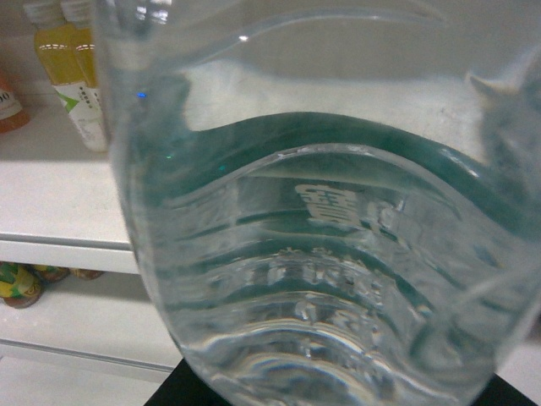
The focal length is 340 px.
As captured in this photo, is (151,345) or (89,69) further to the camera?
(151,345)

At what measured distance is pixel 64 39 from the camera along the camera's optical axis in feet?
1.298

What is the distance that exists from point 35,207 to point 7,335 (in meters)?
0.379

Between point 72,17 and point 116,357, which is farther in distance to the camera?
point 116,357

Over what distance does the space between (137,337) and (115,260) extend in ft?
0.998

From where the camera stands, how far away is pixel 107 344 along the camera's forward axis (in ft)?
1.909

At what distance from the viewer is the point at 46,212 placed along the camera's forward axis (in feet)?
1.282

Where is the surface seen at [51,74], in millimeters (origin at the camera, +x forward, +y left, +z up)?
(412, 278, 169)

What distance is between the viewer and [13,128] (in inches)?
23.09

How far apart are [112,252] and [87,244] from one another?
3.3cm

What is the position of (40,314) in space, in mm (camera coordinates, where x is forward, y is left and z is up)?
(643, 451, -196)

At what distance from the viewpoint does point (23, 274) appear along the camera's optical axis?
2.087 feet

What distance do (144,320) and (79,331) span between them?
0.120 m

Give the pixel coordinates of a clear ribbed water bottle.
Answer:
(313, 255)

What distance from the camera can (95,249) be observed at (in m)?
0.343

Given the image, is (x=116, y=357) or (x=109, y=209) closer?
(x=109, y=209)

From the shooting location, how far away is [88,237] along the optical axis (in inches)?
13.75

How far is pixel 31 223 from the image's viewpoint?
1.242 ft
